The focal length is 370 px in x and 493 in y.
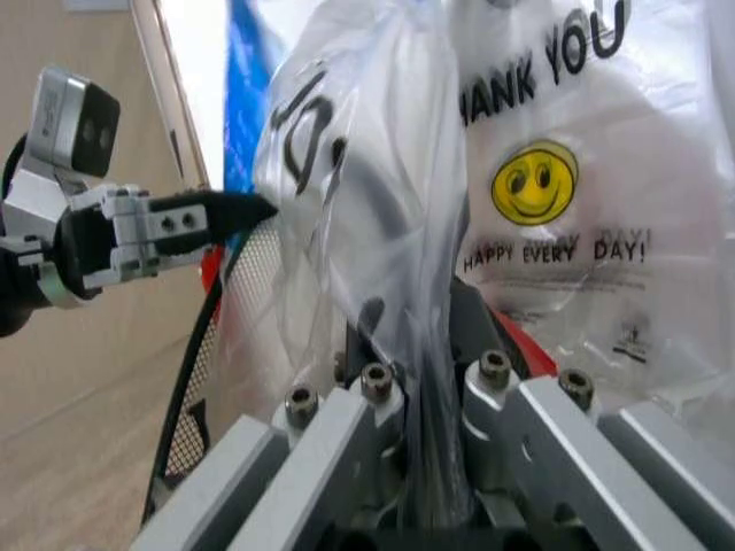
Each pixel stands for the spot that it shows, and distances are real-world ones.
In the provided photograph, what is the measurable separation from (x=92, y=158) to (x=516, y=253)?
0.407 m

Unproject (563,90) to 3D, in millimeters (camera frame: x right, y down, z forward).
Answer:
(183, -128, 337)

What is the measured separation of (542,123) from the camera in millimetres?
375

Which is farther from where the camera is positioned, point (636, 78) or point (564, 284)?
point (564, 284)

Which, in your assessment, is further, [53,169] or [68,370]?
[68,370]

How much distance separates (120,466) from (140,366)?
0.922 meters

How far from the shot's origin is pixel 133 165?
6.321 feet

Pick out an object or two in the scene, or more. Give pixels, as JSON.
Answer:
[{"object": "trash bin", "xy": [187, 436]}]

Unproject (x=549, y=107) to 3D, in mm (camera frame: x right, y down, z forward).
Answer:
(182, -125, 361)

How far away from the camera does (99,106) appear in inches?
9.50

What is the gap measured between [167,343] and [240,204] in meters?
2.020

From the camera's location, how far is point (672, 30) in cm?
26.1

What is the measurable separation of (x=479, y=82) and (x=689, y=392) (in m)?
0.300

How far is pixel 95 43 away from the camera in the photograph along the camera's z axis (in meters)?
1.835

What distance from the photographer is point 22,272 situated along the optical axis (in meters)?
0.233

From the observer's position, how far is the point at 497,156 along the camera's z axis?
43.4cm

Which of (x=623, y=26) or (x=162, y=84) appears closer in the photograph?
(x=623, y=26)

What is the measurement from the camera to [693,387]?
0.293m
